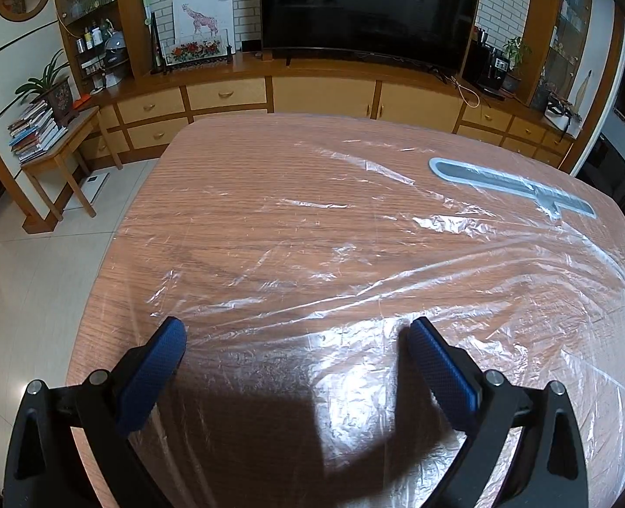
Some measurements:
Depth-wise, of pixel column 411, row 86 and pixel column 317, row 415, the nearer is pixel column 317, row 415.
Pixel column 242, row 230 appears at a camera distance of 142 mm.
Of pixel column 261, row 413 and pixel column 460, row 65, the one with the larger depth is pixel column 460, row 65.
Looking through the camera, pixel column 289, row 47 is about 1100 mm away.
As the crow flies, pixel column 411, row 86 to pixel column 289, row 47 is 677 mm.
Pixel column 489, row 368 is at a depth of 105 mm.
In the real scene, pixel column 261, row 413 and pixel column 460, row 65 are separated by 1849 mm, point to point.
